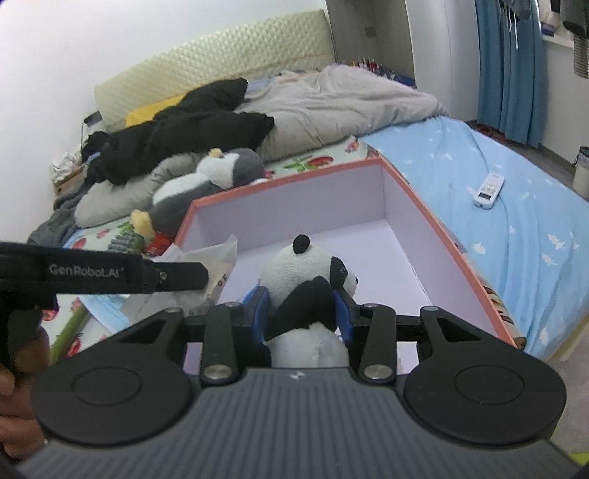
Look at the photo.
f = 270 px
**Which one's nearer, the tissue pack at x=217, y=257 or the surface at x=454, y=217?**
the tissue pack at x=217, y=257

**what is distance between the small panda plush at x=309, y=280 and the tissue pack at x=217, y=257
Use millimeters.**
81 mm

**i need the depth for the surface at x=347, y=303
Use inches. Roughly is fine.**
4 in

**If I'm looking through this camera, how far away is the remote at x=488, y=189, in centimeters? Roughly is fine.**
44 cm

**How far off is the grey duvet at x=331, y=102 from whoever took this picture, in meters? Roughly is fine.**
0.85 m

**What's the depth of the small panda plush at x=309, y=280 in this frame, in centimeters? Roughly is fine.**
14 cm

